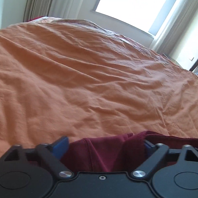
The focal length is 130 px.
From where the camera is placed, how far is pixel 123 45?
54.7cm

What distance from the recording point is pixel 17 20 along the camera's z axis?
1605 mm

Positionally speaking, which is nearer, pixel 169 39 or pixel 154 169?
pixel 154 169

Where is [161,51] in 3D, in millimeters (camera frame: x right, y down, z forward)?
(1328, -1050, 2329)

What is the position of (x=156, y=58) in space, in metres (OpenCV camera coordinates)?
(0.364, -0.263, 0.718)

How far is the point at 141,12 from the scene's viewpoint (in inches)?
85.16

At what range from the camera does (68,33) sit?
41.4 centimetres

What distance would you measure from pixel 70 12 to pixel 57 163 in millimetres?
2534

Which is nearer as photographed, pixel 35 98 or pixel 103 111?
pixel 35 98

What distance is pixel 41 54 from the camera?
0.312 meters

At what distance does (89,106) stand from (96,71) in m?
0.133

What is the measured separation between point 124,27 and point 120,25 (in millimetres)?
85

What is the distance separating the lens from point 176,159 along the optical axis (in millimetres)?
78

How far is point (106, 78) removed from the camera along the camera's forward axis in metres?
0.348

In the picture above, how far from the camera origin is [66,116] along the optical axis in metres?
0.222

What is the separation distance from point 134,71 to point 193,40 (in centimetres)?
230.1

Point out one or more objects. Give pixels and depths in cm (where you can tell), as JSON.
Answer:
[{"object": "dark maroon garment", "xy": [106, 153]}, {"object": "orange bedsheet", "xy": [84, 76], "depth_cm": 32.0}]
